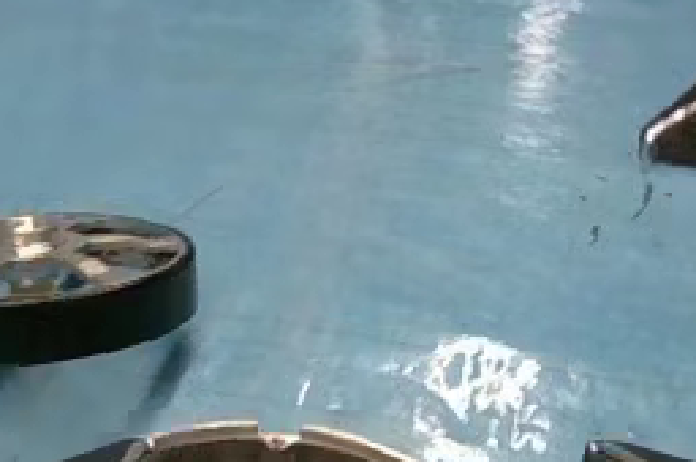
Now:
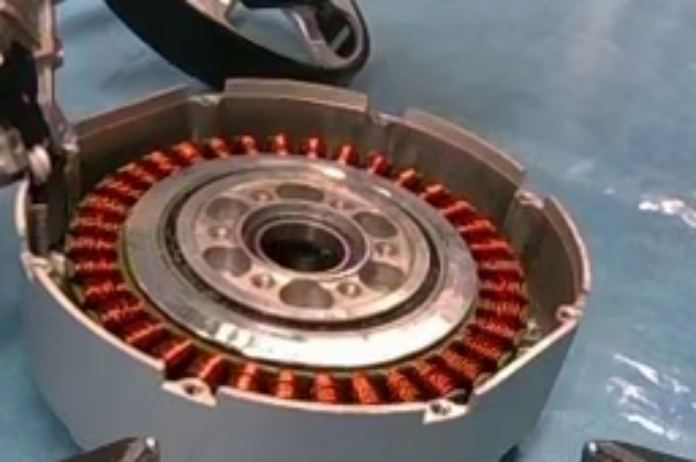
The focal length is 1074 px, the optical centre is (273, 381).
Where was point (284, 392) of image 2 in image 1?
out of view
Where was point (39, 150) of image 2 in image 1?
out of view
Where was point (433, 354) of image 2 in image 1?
out of view
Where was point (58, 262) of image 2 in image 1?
out of view
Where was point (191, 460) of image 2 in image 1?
out of view
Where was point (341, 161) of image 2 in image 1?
out of view
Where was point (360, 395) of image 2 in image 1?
out of view
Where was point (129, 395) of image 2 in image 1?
out of view
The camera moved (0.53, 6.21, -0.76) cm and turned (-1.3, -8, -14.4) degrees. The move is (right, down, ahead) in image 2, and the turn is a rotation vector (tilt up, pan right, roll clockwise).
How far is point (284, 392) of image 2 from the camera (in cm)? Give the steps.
In image 1: out of view, so can't triangulate
Depth ~ 15.5 cm
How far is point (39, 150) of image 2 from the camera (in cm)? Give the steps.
In image 1: out of view, so can't triangulate
Depth ~ 17.5 cm
